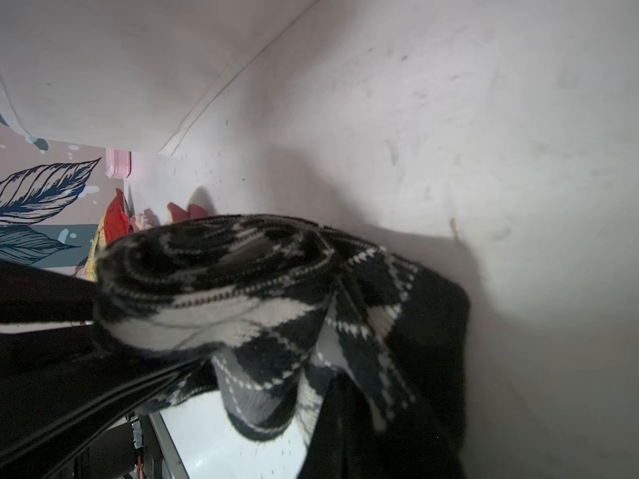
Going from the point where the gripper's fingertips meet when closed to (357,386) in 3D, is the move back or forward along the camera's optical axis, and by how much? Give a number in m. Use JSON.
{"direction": "back", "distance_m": 0.022}

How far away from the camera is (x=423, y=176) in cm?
7.3

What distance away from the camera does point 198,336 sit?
7.4 centimetres

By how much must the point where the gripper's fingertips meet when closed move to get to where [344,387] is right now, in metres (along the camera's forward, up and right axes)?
(-0.012, 0.007, 0.000)

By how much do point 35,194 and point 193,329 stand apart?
2.492 feet

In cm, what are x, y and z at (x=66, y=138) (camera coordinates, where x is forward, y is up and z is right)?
(24.3, 7.9, -20.8)

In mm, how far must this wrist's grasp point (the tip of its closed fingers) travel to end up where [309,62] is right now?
119

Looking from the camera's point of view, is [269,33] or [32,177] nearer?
[269,33]

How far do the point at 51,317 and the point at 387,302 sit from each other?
0.329 ft

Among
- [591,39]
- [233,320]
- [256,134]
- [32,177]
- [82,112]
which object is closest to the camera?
[591,39]

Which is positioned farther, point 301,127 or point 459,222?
point 301,127

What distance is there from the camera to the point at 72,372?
0.078 m

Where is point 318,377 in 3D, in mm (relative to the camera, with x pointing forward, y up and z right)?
(91, -43, 0)

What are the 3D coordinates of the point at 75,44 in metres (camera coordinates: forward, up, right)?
(0.131, 0.083, -0.109)

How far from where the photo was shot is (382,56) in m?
0.081

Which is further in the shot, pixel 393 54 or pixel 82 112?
pixel 82 112

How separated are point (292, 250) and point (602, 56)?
0.079 meters

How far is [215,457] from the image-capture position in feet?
0.731

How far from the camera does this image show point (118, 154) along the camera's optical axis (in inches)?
20.46

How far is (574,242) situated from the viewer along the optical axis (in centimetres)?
4.9

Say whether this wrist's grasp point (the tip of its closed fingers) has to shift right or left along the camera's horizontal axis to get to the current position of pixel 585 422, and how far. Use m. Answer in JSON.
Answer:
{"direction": "right", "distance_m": 0.046}

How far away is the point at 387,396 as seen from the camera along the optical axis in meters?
0.063

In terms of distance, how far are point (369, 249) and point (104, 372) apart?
0.268 feet

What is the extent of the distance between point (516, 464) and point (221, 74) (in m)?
0.201

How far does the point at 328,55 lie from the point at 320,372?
0.352 feet

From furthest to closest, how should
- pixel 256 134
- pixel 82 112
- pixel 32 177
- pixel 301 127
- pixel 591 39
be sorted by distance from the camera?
pixel 32 177 > pixel 82 112 > pixel 256 134 > pixel 301 127 > pixel 591 39

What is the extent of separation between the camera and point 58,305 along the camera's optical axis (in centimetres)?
8.9
